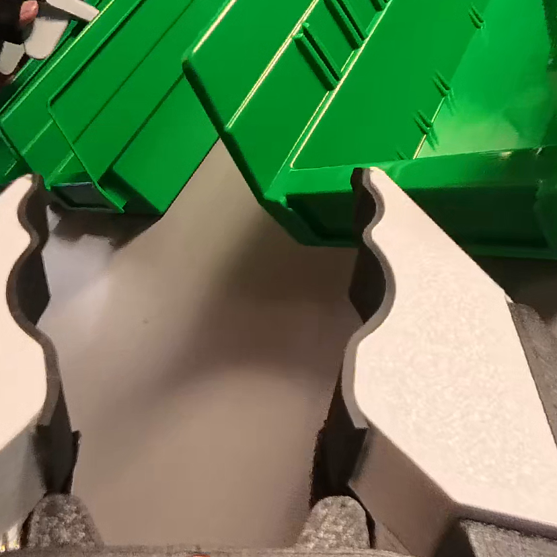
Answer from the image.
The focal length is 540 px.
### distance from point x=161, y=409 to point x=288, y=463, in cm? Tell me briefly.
The vector from point x=161, y=409 to point x=288, y=463 has a length of 7.2 cm.

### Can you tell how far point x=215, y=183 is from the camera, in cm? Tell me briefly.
The estimated depth of point x=215, y=183 from the camera is 32.6 cm.

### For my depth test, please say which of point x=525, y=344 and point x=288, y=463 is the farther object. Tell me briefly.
Of point x=525, y=344 and point x=288, y=463, the more remote from the camera is point x=288, y=463.

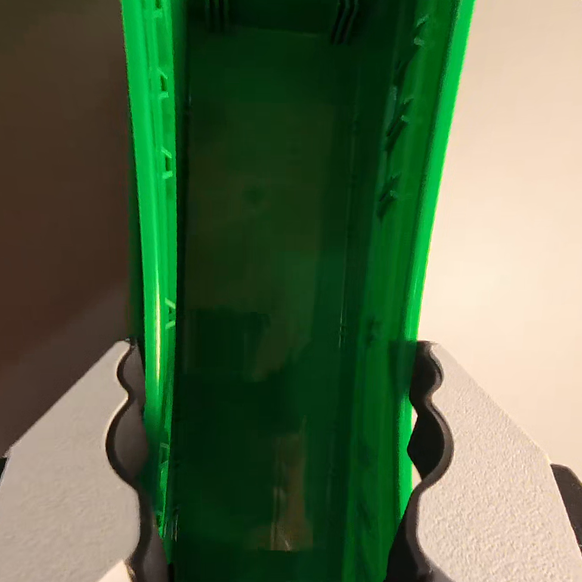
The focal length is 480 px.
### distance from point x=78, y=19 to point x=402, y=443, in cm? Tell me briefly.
The vector from point x=78, y=19 to point x=402, y=443 has a length of 25.4 cm.

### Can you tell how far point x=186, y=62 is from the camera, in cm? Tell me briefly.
The estimated depth of point x=186, y=62 from the camera is 24.4 cm.

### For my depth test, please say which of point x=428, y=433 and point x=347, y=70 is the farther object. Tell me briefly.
Of point x=428, y=433 and point x=347, y=70, the more remote from the camera is point x=347, y=70.

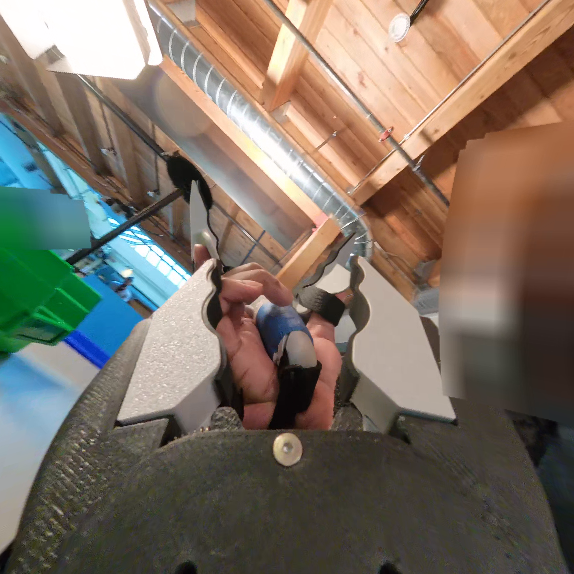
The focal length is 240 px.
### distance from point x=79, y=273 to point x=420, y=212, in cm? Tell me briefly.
The vector from point x=79, y=273 to point x=420, y=212 has a length of 500.2 cm.

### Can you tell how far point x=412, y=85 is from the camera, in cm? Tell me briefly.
The estimated depth of point x=412, y=85 from the camera is 186.0 cm.

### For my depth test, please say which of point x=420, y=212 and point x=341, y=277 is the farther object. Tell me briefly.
Of point x=420, y=212 and point x=341, y=277, the more remote from the camera is point x=420, y=212.

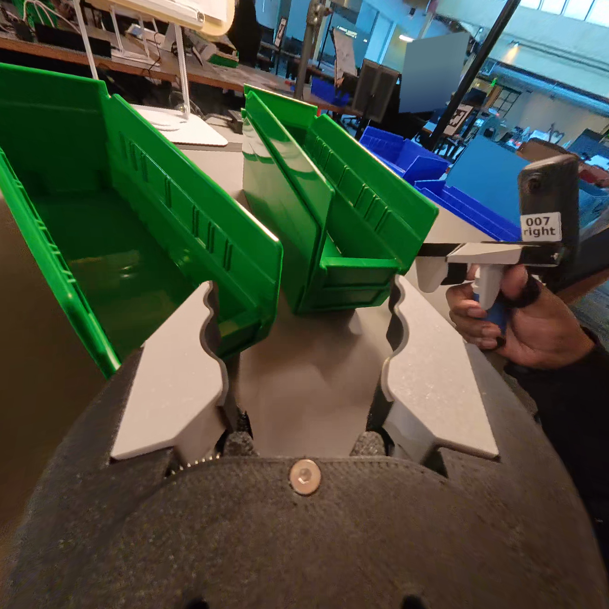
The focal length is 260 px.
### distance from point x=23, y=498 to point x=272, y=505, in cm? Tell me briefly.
The vector from point x=23, y=498 to point x=272, y=505 has a length of 16.1 cm.

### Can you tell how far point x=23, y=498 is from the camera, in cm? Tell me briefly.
The estimated depth of point x=23, y=498 from the camera is 12.3 cm.

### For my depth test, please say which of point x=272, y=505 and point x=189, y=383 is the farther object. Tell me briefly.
Of point x=272, y=505 and point x=189, y=383, the more remote from the camera is point x=189, y=383.

